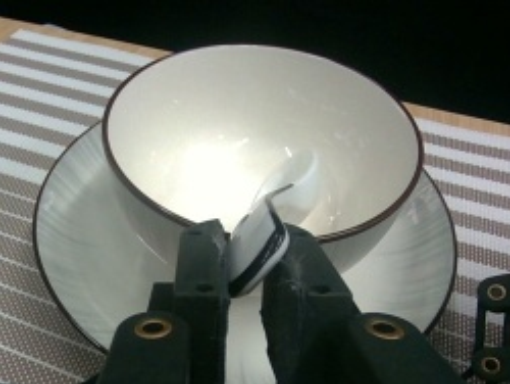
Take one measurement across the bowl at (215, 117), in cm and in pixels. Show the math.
True size ≈ 10.7 cm
Opposite edges: (108, 148), (421, 163)
Size in pixels = √((421 − 108)² + (163 − 148)²) = 313 px
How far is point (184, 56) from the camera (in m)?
0.185
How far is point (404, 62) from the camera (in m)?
1.028
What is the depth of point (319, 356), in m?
0.078
